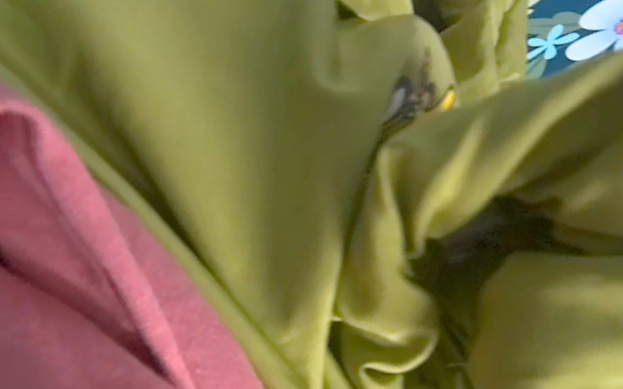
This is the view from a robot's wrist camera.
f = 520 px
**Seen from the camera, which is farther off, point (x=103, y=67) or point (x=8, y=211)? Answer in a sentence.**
Between point (x=103, y=67) and point (x=8, y=211), the one lying at greater depth is point (x=103, y=67).

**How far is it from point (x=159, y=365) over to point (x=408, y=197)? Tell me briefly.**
Straight-line distance, point (x=159, y=365) to point (x=408, y=197): 2.5 in.

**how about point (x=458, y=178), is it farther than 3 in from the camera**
Yes

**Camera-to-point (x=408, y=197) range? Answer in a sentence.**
The estimated depth of point (x=408, y=197) from the camera is 4.8 in.

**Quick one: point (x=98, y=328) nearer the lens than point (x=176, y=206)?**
Yes

